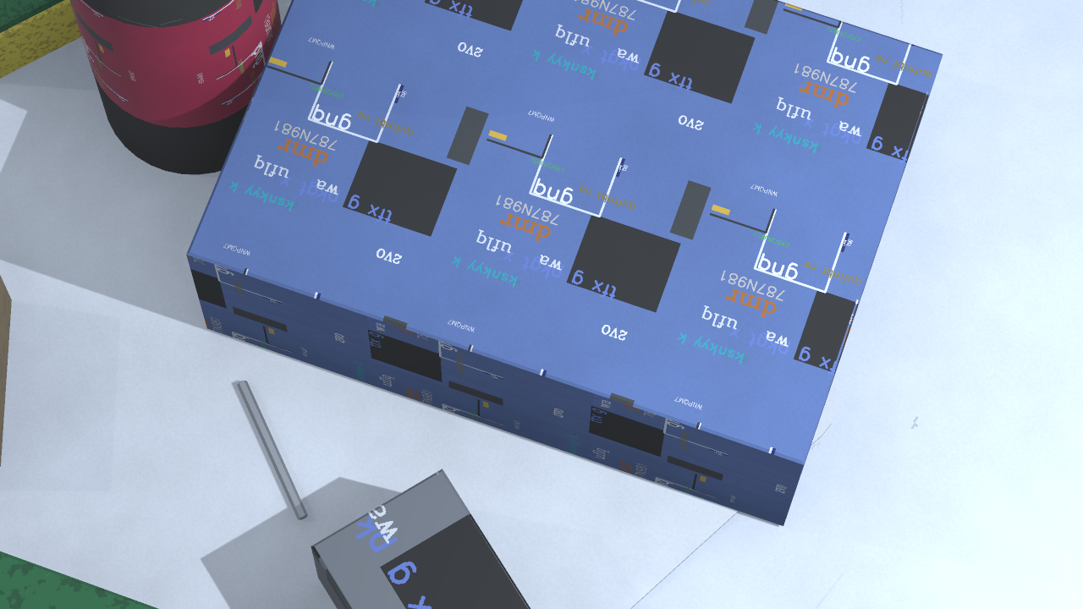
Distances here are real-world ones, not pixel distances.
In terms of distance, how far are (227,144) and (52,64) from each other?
0.233 ft

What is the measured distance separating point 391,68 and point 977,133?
0.198 metres

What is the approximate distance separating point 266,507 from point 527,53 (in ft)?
0.527

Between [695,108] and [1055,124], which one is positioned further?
[1055,124]

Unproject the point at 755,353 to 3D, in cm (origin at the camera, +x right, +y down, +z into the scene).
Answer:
(6.2, 1.4, 91.0)

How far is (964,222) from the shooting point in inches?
39.40

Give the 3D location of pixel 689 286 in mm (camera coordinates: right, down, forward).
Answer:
(43, -5, 917)

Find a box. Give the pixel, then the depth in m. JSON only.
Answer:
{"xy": [572, 218], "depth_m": 0.923}

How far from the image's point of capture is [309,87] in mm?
936

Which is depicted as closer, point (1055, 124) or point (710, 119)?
point (710, 119)

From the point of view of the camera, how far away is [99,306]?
987 millimetres

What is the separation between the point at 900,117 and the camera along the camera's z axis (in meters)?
0.935

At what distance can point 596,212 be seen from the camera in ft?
3.031

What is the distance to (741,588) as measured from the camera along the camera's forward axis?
37.86 inches

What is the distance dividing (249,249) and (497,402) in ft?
0.295

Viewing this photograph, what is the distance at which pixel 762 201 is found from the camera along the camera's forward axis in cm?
92.5

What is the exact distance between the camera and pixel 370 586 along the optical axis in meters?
0.918
